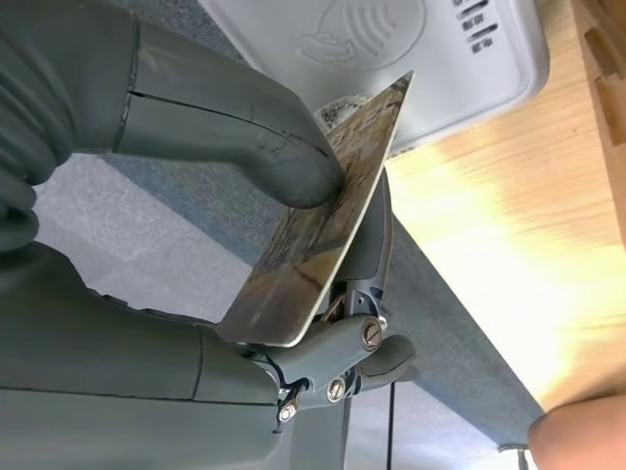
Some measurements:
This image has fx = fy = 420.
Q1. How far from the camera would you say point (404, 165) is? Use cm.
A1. 21.5 cm

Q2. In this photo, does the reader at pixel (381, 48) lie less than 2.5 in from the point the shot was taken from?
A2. No

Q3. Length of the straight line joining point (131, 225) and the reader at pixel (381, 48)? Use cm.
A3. 190.4 cm

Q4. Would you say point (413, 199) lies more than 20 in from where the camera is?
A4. No

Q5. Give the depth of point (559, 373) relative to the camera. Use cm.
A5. 37.3 cm

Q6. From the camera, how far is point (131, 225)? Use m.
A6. 1.853 m

